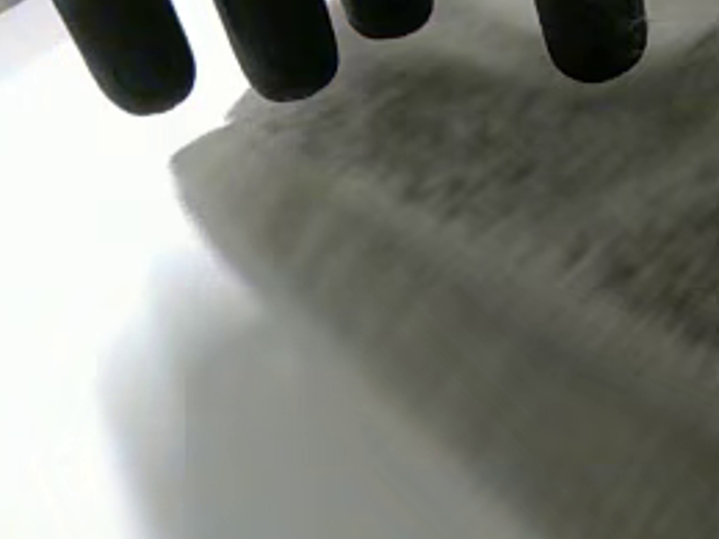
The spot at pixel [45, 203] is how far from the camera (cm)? 38.2 centimeters.
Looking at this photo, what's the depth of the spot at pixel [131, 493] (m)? 0.252 meters.
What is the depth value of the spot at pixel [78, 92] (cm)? 45.4 centimeters.
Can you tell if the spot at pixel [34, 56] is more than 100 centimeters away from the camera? No.
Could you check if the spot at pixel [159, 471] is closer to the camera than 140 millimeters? No.
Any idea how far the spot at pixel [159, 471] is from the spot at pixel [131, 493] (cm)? 0.7 centimeters.
